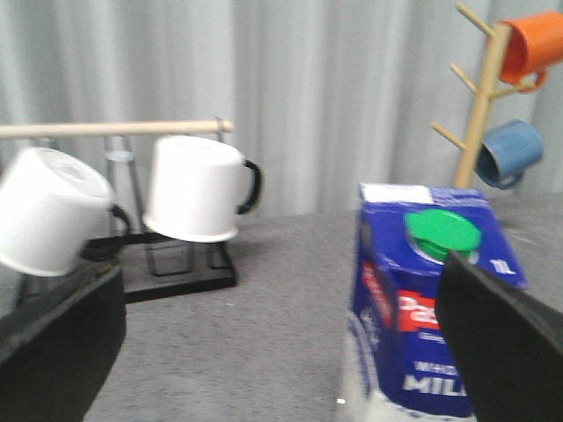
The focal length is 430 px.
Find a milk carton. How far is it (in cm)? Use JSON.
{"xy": [401, 377], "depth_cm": 22.0}
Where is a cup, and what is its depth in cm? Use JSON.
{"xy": [198, 171], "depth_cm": 40.8}
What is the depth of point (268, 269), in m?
0.536
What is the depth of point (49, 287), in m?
0.475
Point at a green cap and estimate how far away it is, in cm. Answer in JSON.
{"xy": [438, 232], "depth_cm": 21.7}
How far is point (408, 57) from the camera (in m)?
0.654
